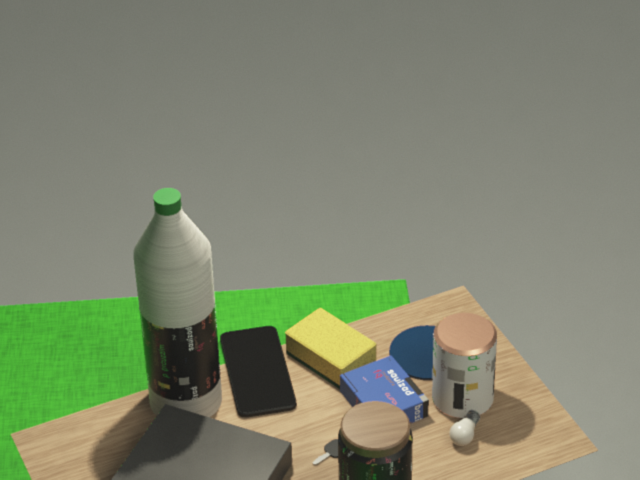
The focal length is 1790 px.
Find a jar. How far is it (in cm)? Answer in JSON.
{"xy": [375, 443], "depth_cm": 190.5}
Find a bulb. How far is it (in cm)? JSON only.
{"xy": [464, 429], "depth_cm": 207.8}
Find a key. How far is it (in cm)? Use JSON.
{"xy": [329, 451], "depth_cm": 208.8}
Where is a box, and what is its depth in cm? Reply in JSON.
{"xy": [385, 388], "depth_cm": 213.0}
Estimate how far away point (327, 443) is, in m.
2.10
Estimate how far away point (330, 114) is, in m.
4.01
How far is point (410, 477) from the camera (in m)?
1.96
